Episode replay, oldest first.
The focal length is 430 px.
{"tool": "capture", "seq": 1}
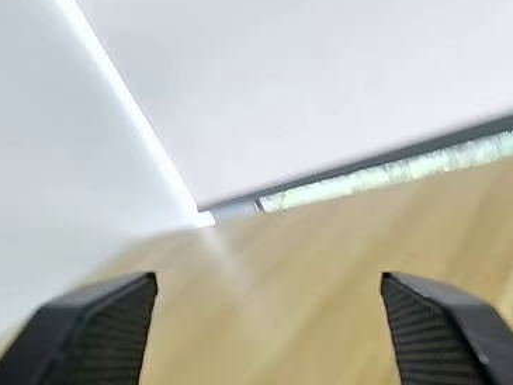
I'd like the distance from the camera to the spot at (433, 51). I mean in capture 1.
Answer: 54.4 centimeters.
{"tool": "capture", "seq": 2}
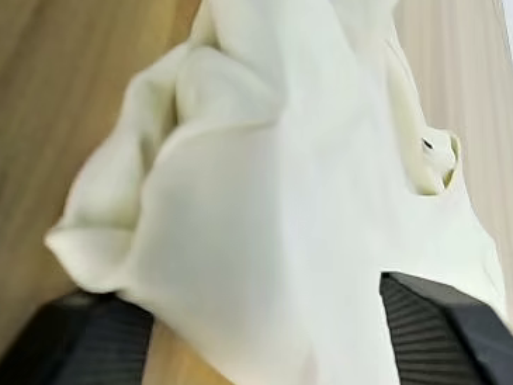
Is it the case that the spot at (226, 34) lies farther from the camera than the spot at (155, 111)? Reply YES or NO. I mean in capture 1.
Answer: NO.
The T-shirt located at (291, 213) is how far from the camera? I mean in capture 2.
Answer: 14.7 centimeters.
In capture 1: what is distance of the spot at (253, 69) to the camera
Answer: 69.2 centimeters.
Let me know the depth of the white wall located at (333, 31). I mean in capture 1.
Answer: 59.7 centimeters.
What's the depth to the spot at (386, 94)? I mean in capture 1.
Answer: 59.8 centimeters.
